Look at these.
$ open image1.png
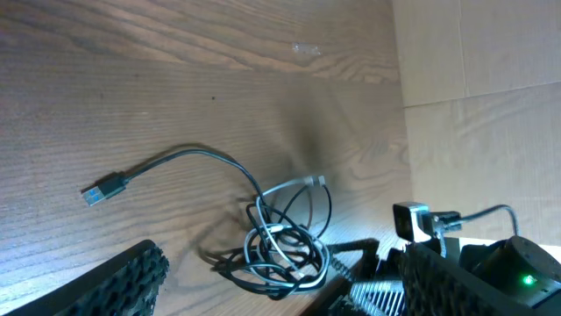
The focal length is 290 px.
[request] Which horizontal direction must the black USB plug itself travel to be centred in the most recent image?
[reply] right
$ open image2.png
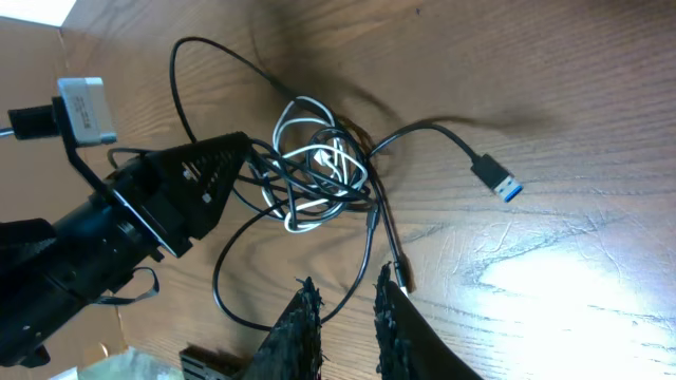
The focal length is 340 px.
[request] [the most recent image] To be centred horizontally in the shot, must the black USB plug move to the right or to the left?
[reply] left
